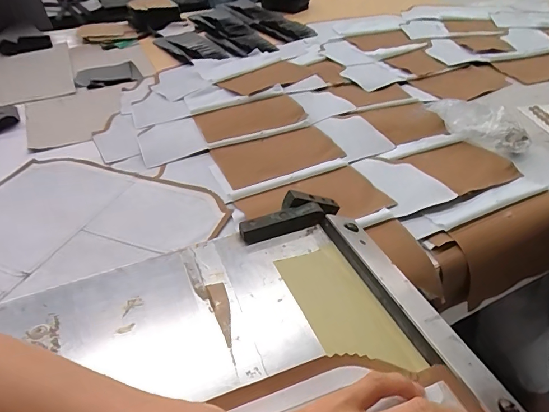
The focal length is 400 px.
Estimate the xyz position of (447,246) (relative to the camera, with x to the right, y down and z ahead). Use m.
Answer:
(0.223, 0.052, 0.520)

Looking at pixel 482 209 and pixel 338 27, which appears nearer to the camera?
pixel 482 209

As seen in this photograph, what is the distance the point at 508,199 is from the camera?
1.920 ft

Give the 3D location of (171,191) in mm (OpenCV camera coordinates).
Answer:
(-161, -22, 627)

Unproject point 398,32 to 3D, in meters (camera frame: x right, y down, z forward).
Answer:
(0.369, -0.520, 1.208)

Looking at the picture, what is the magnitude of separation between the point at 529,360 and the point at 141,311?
33.24 inches

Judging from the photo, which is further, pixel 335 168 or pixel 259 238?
pixel 335 168

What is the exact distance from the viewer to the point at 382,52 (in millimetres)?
1093

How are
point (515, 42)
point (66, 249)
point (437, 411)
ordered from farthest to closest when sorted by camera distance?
1. point (515, 42)
2. point (66, 249)
3. point (437, 411)

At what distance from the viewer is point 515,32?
120.5 cm

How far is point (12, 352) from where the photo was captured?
8.86 inches

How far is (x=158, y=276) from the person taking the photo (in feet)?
2.030

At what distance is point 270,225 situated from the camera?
374 mm

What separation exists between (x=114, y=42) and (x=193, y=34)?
0.867ft

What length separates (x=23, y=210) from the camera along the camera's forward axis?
0.613 metres

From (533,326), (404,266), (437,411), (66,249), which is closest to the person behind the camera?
(437,411)

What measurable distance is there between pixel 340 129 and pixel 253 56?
0.436 metres

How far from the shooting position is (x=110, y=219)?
58.8cm

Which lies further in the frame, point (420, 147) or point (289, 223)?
point (420, 147)

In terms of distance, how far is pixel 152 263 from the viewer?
603 millimetres

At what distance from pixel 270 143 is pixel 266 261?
41.9 centimetres

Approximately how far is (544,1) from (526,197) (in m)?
1.385

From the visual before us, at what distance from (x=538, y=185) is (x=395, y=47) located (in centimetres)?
64.8
